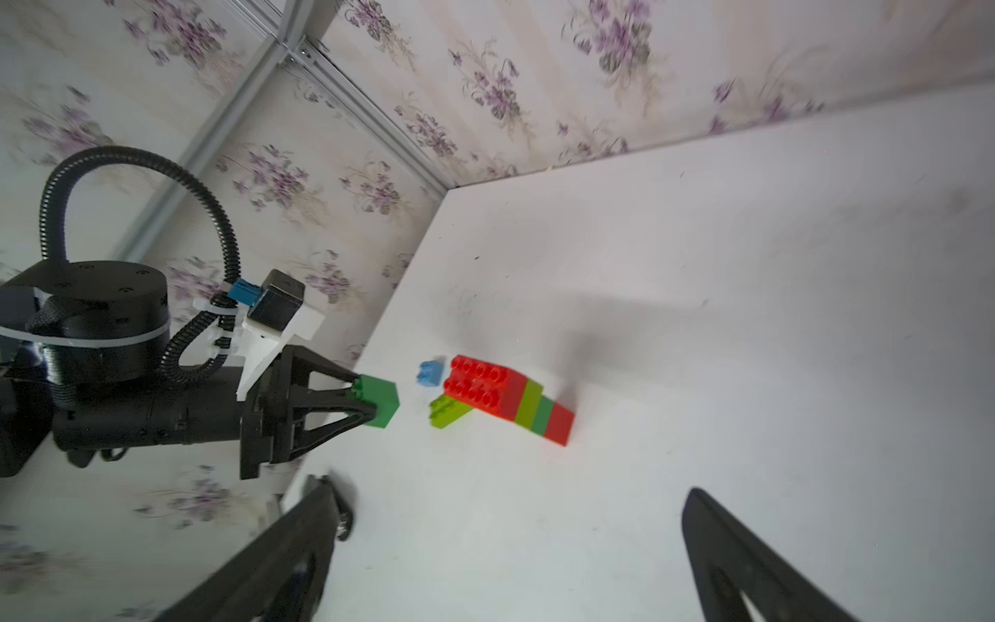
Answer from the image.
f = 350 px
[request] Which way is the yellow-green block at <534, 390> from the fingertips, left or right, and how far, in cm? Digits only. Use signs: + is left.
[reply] -2.3
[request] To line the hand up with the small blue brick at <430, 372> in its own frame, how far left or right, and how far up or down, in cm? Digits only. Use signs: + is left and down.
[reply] [10.8, 21.9]
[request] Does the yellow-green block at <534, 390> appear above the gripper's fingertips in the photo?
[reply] yes
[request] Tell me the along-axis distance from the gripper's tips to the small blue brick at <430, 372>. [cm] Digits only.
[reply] 35.7
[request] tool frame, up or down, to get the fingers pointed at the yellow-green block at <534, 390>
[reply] down
